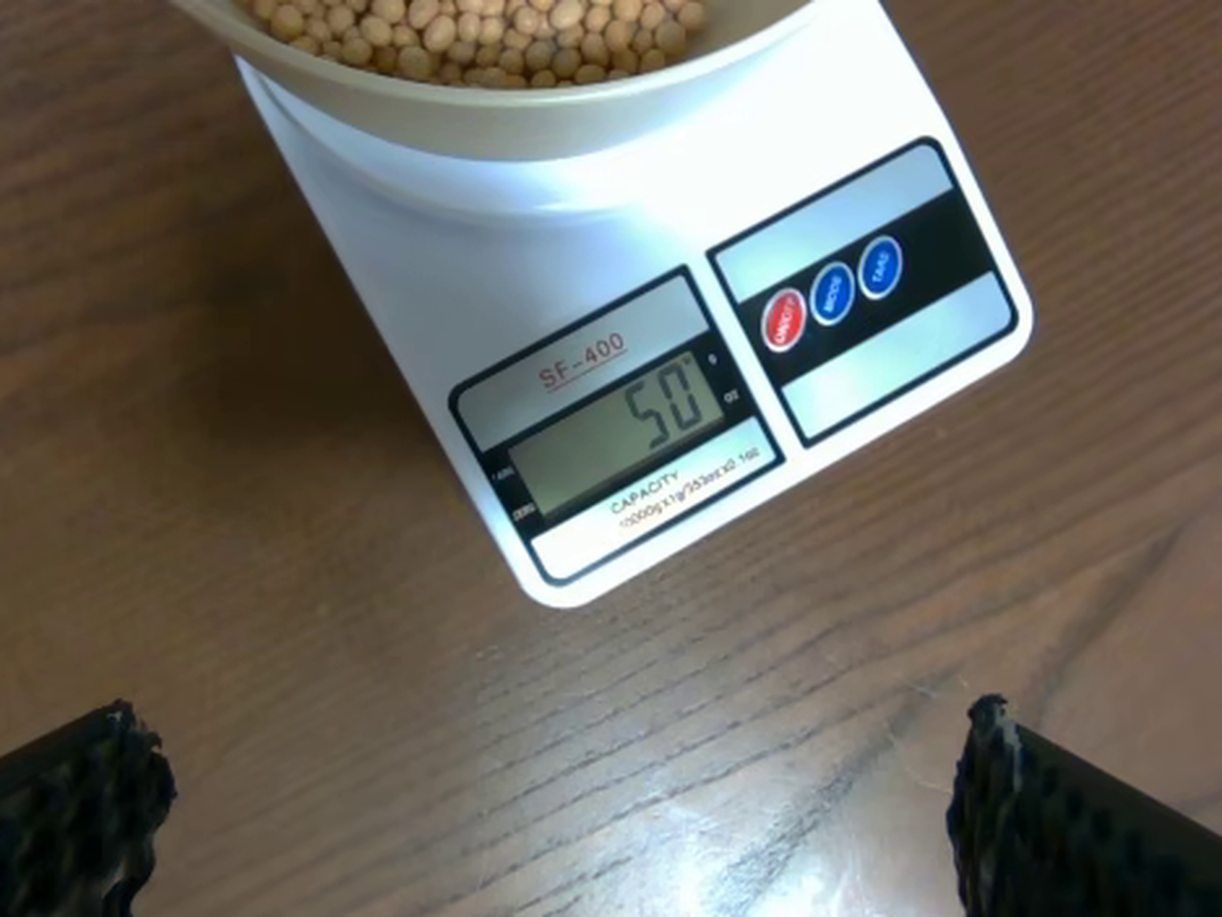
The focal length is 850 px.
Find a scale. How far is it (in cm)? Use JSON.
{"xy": [678, 308], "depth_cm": 21.3}
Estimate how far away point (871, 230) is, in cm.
21.6
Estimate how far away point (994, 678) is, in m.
0.23
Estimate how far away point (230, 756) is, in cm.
21.6
